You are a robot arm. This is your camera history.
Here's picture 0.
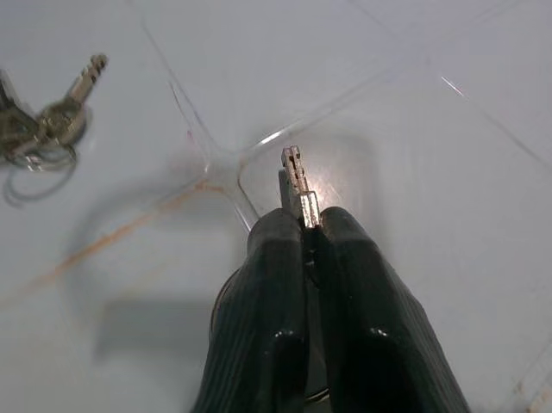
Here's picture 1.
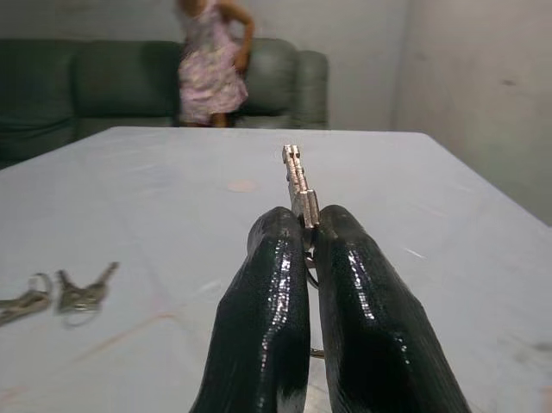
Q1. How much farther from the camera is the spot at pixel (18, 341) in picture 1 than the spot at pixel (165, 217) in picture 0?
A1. 0.113 meters

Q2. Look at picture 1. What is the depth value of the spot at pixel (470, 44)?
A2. 0.865 meters

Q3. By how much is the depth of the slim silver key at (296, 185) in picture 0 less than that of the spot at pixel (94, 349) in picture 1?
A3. 0.104 meters

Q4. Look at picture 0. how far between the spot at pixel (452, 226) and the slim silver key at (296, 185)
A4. 0.052 meters

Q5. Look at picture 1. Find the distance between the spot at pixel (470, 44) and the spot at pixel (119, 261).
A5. 0.947 meters

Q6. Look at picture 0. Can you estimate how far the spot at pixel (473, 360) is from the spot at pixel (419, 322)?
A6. 0.043 meters

